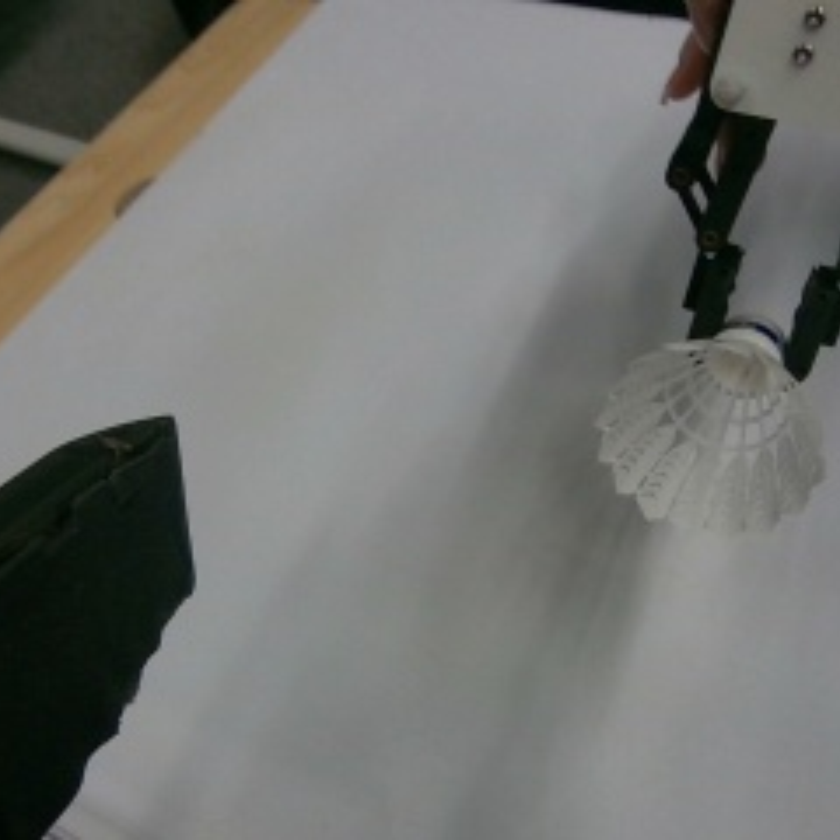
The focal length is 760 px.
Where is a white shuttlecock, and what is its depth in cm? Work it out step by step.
Location: (708, 425)
Opposite edges: (663, 351), (756, 531)
Span in pixels = sqrt((756 - 663)**2 + (531 - 351)**2) = 203 px
Real span ~ 6.4 cm
Distance = focal length * real span / span in pixels = 760 * 6.4 / 203 = 24.0 cm
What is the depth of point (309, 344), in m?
0.39
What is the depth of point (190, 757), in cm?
28.6
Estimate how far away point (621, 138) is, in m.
0.46
